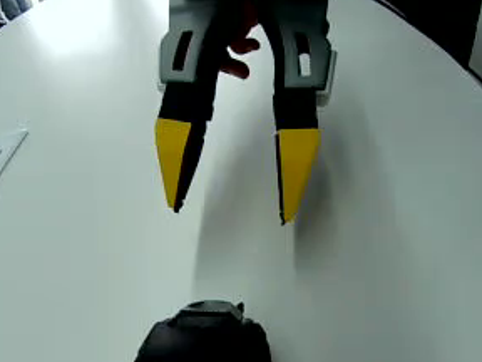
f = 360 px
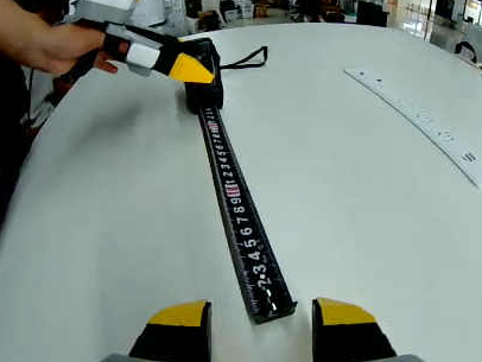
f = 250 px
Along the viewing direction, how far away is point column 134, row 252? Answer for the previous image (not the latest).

21.6 centimetres

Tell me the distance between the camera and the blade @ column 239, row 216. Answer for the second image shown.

17.6 centimetres

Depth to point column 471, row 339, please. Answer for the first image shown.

16.3 centimetres

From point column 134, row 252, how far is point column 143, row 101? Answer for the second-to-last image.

20.0 centimetres

